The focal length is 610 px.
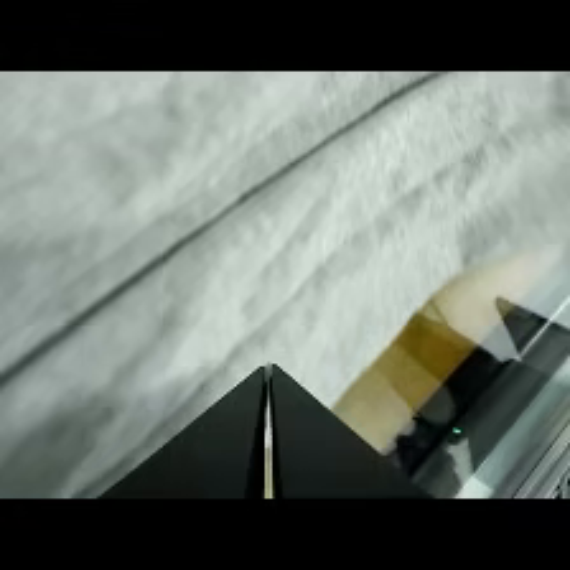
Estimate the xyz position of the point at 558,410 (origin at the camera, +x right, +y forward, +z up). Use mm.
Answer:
(234, 489, -93)

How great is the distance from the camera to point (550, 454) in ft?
1.634

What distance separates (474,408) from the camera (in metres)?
0.393

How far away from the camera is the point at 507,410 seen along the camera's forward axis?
0.421 meters

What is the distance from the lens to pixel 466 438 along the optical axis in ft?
1.298

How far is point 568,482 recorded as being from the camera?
0.498m

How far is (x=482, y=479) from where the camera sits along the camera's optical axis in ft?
1.392

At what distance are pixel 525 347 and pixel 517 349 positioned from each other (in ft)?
0.034

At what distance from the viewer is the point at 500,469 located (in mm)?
439

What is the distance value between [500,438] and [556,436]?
11.3 cm

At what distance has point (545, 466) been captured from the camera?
492 mm

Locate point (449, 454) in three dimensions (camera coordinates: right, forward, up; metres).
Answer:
(0.116, 0.387, -0.101)

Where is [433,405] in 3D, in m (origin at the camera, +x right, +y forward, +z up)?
(0.098, 0.355, -0.065)

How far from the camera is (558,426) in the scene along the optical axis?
0.503 m

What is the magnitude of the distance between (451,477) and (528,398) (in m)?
0.089
